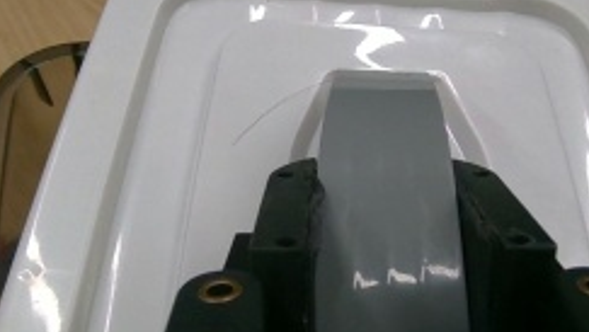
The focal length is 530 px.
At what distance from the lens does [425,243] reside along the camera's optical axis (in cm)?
8.5

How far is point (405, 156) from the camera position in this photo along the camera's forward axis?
96 millimetres

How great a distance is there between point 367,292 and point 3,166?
0.19 m

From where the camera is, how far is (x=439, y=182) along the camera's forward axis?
91 millimetres

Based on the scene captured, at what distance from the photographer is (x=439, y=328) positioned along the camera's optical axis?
7.8 centimetres

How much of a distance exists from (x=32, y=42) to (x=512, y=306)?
47.2 centimetres

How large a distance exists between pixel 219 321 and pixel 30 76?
230 millimetres

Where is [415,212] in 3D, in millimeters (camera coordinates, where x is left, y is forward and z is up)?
(-21, 88, -8)

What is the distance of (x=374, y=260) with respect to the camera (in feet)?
0.28

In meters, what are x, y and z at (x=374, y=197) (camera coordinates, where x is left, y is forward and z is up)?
(-0.014, 0.091, -0.005)

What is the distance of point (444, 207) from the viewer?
3.49 inches

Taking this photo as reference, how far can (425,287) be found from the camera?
3.21 inches

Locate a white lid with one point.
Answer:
(187, 117)

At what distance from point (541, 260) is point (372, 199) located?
0.097ft

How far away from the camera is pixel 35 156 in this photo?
25.2cm
